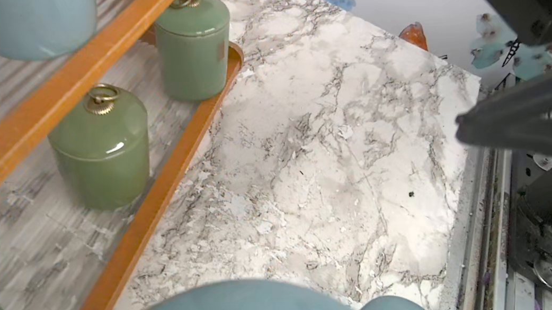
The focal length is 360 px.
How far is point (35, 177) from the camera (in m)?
0.334
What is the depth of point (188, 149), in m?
0.366
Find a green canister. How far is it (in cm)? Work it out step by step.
Position in the image: (98, 139)
Edge pixels: (70, 187), (146, 111)
Apparent size = √((146 - 70)² + (187 - 111)²) = 107 px
Physical size ≈ 8.3 cm
Distance from the camera = focal length × physical size / apparent size = 360 × 8.3 / 107 = 27.9 cm
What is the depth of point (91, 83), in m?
0.215
